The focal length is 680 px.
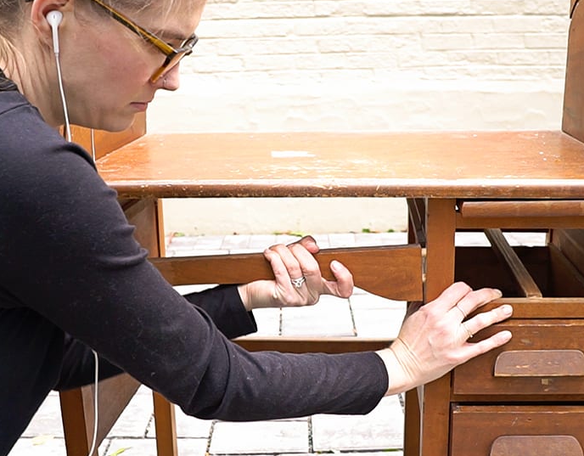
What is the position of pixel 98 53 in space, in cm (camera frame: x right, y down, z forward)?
(-27, -24, 95)

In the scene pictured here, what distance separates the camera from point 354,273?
4.17ft

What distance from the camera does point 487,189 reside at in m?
1.16

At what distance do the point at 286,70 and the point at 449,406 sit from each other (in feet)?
11.9

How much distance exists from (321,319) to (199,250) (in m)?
1.38

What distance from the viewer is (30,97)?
1013 mm

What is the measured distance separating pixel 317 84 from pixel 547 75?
1544mm

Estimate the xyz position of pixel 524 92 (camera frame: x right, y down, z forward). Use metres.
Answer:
(1.56, -0.91, 4.60)

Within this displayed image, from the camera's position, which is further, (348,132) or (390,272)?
(348,132)

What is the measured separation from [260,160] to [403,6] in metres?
3.46

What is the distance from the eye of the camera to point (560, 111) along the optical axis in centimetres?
458

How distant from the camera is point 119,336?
3.01 feet

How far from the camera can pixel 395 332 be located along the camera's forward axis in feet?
10.3

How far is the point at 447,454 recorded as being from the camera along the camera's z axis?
4.43ft

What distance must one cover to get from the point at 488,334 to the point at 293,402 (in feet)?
1.32

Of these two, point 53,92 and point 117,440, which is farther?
point 117,440

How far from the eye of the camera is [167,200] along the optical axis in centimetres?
474

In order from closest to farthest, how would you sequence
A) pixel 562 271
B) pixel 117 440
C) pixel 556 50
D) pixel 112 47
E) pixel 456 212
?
pixel 112 47, pixel 456 212, pixel 562 271, pixel 117 440, pixel 556 50

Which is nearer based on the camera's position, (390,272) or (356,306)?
(390,272)

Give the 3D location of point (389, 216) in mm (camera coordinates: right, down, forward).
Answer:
(685, -84, 4819)

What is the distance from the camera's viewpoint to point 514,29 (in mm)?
4527

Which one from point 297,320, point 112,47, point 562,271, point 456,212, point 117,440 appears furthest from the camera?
point 297,320

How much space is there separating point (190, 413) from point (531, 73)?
13.8 feet
